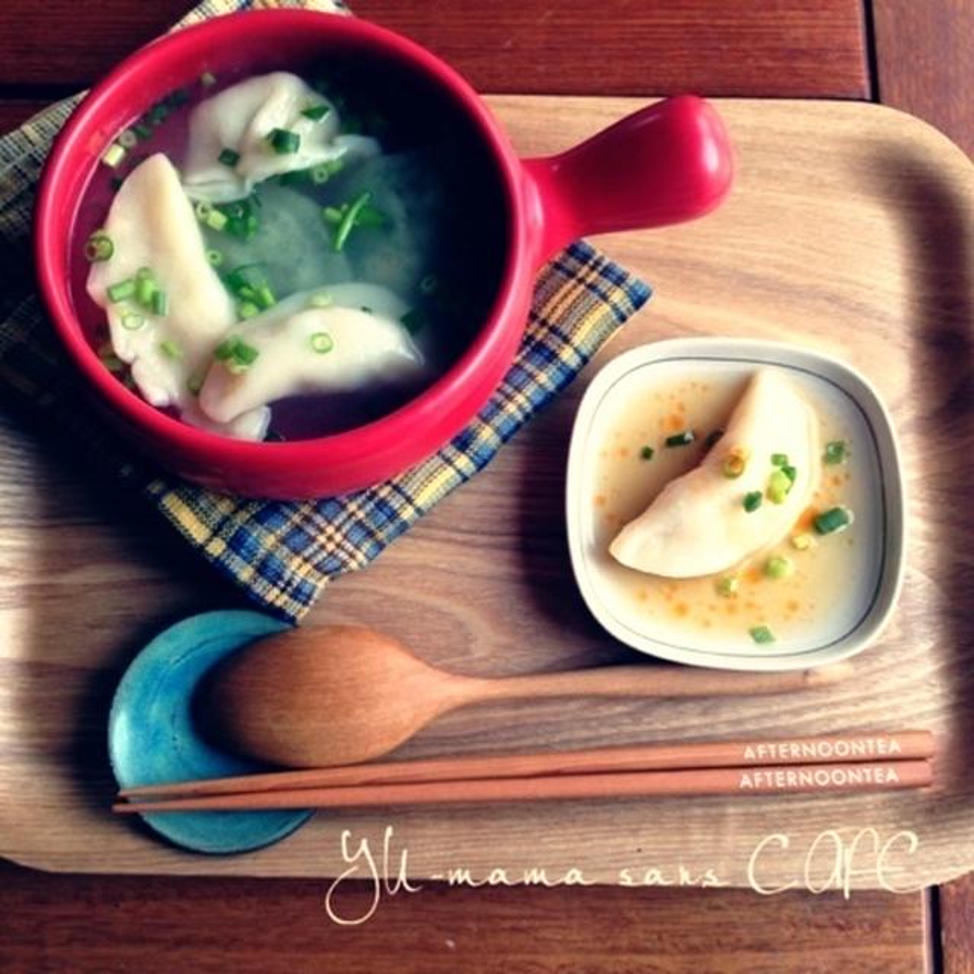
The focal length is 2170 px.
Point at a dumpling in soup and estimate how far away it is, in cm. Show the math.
Pixel: (178, 285)
Edges: (136, 169), (194, 422)
Apparent size = √((194 - 136)² + (422 - 169)²) = 260 px
True size ≈ 6.7 cm
Distance from the camera = focal length · true size / apparent size = 2170 · 6.7 / 260 = 55.9 cm
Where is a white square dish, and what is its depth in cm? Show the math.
Pixel: (646, 463)
Edges: (588, 390), (880, 627)
Apparent size = √((880 - 588)² + (627 - 390)²) = 376 px
True size ≈ 10.8 cm
Distance from the camera = focal length · true size / apparent size = 2170 · 10.8 / 376 = 62.3 cm
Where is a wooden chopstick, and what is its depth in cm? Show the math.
Pixel: (563, 761)
Edges: (125, 792), (929, 743)
Apparent size = √((929 - 125)² + (792 - 743)²) = 805 px
True size ≈ 22.3 cm
Distance from the camera = focal length · true size / apparent size = 2170 · 22.3 / 805 = 60.1 cm
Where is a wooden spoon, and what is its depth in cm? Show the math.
Pixel: (407, 694)
Edges: (201, 703), (849, 667)
Apparent size = √((849 - 201)² + (703 - 667)²) = 649 px
True size ≈ 17.9 cm
Distance from the camera = focal length · true size / apparent size = 2170 · 17.9 / 649 = 59.9 cm
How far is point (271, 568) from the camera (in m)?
0.601
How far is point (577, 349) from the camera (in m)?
0.620
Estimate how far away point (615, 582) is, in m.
0.617
